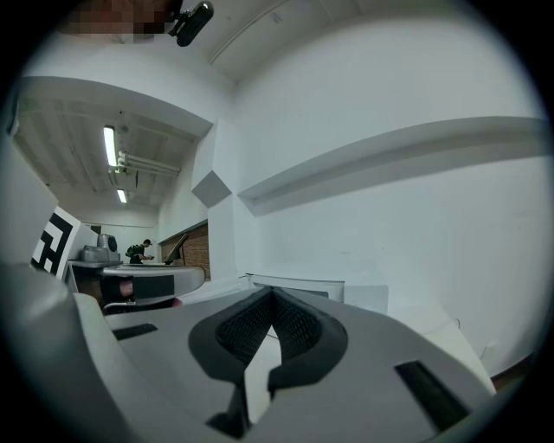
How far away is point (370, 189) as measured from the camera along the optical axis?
0.517 metres

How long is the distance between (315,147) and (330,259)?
1.751 feet

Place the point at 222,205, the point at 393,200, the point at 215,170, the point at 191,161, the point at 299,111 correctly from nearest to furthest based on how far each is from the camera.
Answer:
1. the point at 393,200
2. the point at 299,111
3. the point at 215,170
4. the point at 222,205
5. the point at 191,161

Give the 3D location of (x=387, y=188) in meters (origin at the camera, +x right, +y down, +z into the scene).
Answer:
(0.486, -0.148, 0.470)

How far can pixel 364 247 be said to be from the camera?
518mm

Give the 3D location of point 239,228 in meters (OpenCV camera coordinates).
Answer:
(-0.246, 0.047, 0.823)

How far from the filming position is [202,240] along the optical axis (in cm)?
153.9

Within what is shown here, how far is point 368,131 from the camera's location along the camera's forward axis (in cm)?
39.0

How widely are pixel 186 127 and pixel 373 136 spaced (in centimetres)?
132.4

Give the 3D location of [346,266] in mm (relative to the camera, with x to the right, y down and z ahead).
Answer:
(328, 211, 560)

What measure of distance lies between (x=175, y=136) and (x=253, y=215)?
218.9cm

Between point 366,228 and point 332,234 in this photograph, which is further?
point 332,234

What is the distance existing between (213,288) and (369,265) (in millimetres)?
624

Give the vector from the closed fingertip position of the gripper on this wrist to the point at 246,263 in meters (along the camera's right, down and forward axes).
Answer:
(-0.194, 0.217, 0.699)

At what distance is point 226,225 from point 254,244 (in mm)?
229

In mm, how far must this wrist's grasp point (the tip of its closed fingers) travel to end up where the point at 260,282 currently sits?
360

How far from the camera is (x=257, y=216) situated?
925mm

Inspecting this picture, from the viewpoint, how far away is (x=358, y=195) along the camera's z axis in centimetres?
54.8

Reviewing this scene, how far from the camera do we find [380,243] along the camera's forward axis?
47.8 centimetres

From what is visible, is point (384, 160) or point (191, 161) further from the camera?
point (191, 161)

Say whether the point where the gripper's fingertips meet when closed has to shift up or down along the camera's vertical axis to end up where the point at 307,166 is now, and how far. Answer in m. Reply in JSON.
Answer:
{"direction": "up", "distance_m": 0.324}

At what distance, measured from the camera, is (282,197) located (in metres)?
0.808

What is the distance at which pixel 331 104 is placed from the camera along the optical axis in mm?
481

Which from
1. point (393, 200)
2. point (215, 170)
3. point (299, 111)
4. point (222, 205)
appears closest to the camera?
point (393, 200)

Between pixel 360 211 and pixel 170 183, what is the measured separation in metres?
3.747

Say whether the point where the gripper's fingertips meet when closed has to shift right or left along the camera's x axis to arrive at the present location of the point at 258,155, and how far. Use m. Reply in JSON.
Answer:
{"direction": "left", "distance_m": 0.110}
